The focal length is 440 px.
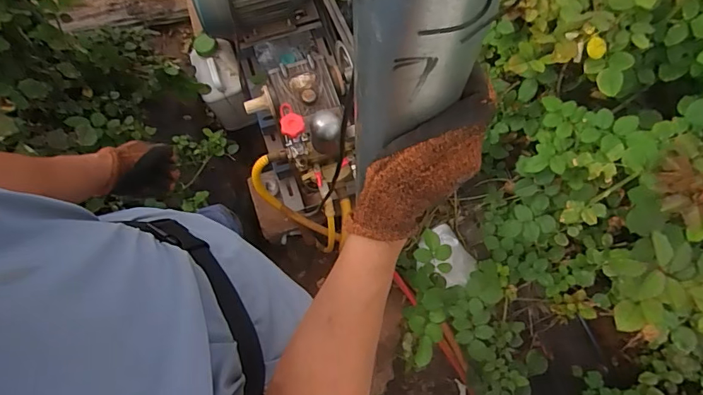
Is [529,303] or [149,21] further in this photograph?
[149,21]

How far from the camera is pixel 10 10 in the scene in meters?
1.13

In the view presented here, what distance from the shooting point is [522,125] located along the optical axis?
1.09m

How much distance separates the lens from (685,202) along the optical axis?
639 millimetres

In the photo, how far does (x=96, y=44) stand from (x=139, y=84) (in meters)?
0.16

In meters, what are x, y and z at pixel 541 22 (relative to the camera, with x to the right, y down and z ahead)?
(0.366, -0.338, 0.857)

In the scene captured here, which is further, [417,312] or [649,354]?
[649,354]

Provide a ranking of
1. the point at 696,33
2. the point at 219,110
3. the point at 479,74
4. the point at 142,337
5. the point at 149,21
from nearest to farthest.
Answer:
the point at 142,337
the point at 479,74
the point at 696,33
the point at 219,110
the point at 149,21

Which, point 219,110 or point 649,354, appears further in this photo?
point 219,110

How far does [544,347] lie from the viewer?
3.806 ft

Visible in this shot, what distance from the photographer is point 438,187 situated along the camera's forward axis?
0.32 m

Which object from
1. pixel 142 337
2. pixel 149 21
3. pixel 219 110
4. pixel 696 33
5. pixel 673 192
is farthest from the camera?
pixel 149 21

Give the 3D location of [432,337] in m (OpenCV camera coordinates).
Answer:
(0.164, 0.284, 0.900)

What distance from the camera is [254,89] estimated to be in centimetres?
131.4

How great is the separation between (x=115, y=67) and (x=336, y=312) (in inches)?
51.48

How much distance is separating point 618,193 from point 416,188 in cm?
90.5

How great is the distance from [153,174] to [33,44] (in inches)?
30.80

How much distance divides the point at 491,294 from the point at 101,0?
1.82 meters

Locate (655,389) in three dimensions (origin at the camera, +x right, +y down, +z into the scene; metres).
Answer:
(0.673, 0.425, 0.984)

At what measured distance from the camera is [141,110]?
52.72 inches

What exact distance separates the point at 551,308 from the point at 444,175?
937 millimetres

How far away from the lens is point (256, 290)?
1.574 ft

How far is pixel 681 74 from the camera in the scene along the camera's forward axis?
2.798ft
